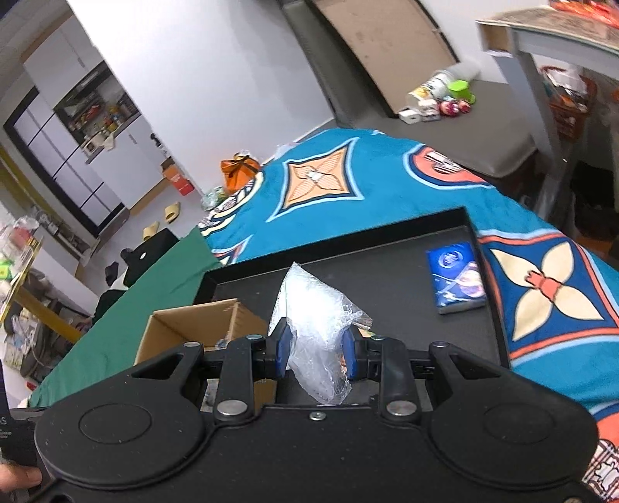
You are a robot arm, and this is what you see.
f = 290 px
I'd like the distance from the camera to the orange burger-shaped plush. not visible
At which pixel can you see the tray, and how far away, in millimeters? (386,263), 355 millimetres
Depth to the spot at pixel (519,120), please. approx. 457 millimetres
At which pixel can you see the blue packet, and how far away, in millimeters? (458,278), 275 millimetres
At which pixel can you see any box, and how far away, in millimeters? (186,324), 337 millimetres
